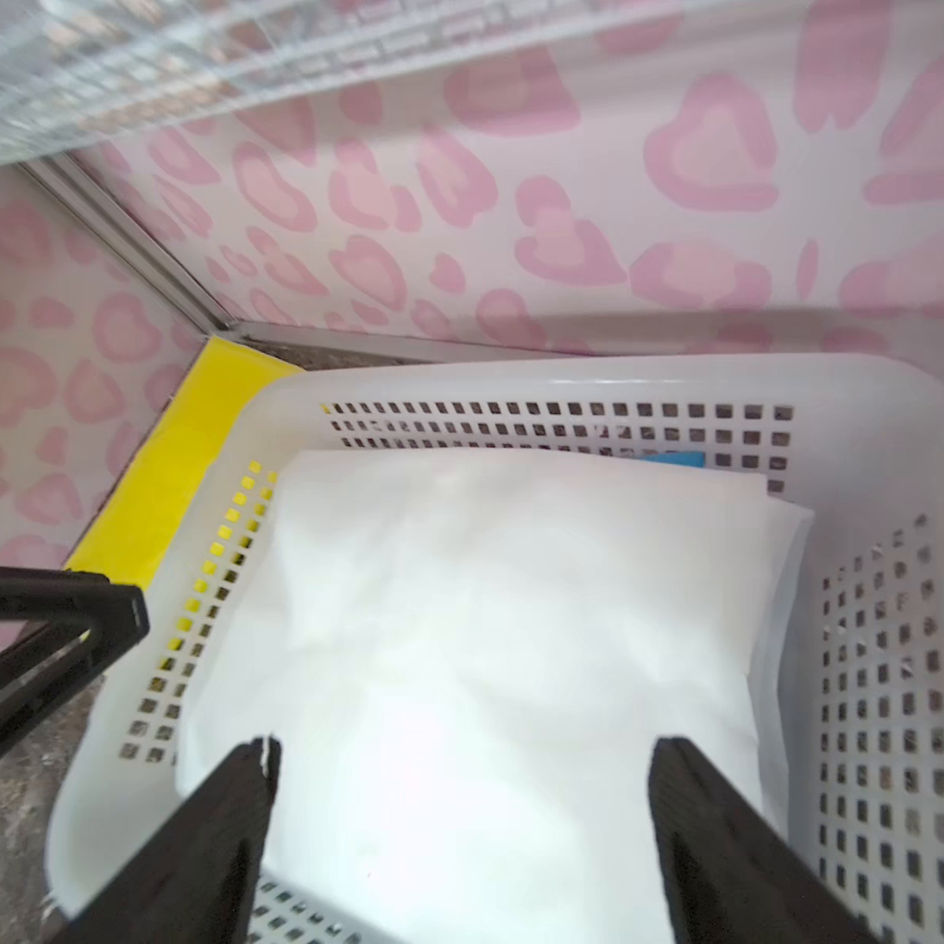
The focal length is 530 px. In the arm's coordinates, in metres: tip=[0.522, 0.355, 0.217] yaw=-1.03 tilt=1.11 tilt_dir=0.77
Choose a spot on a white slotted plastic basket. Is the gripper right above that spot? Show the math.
White slotted plastic basket: at (927, 817)
Where the gripper would land: (588, 814)
Gap right in the image ≈ 0.094 m
Gap up in the image ≈ -0.001 m
Image right, in the arm's axes = (cos(yaw), sin(yaw)) = (cos(-1.03), sin(-1.03)) = (0.515, -0.857)
Image up, in the arm's axes = (-sin(yaw), cos(yaw)) = (0.857, 0.515)
Move = gap right · image right + gap up · image up = 0.094 · (0.515, -0.857) + (-0.001) · (0.857, 0.515) = (0.048, -0.081) m
Goal = tip + move = (0.522, 0.355) + (0.048, -0.081) = (0.570, 0.274) m
Length of the move = √(0.048² + (-0.081)²) = 0.094 m
Lined up (within 0.02 m)? 0.094 ≥ 0.02, so no
